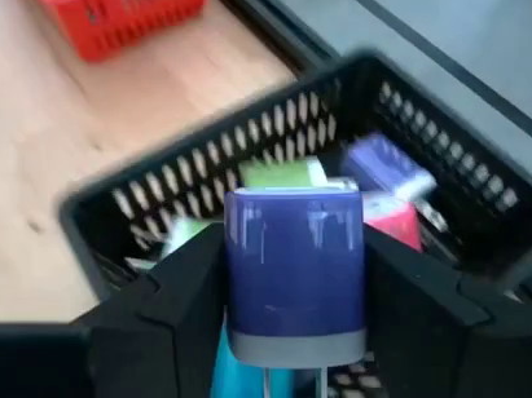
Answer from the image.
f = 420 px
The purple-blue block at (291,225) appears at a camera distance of 8.1 centimetres.
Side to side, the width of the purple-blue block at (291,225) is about 2.6 centimetres.
